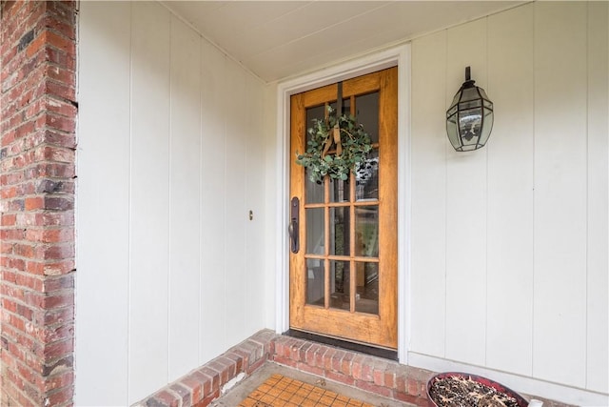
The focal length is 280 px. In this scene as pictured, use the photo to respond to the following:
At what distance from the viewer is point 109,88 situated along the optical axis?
1283 mm

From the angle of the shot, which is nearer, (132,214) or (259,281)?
(132,214)

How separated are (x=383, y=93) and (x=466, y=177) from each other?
790mm

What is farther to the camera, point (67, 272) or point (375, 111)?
point (375, 111)

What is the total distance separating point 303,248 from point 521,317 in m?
1.39

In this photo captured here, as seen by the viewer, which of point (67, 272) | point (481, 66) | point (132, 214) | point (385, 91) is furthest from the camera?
point (385, 91)

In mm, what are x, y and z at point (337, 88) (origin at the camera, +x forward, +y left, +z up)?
(2121, -247, 867)

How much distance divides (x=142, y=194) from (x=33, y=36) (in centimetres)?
76

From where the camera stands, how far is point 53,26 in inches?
44.2

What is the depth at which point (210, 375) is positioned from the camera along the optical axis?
162cm

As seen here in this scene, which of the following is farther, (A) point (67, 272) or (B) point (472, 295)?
(B) point (472, 295)

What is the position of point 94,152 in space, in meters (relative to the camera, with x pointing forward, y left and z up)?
(1.23, 0.91, 0.22)

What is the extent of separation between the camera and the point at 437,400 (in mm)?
1254

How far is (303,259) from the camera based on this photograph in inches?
86.7

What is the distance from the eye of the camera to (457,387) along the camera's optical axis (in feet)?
4.42

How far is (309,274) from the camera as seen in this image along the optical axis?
2.20m

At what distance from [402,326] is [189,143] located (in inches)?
67.5

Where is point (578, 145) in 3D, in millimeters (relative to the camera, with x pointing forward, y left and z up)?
(1393, -1352, 287)

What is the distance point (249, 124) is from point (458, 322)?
190 centimetres

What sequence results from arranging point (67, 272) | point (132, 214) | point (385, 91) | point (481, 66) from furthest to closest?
point (385, 91) → point (481, 66) → point (132, 214) → point (67, 272)

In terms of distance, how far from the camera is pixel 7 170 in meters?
1.30

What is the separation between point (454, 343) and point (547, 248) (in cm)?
72

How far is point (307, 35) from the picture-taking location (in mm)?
1772
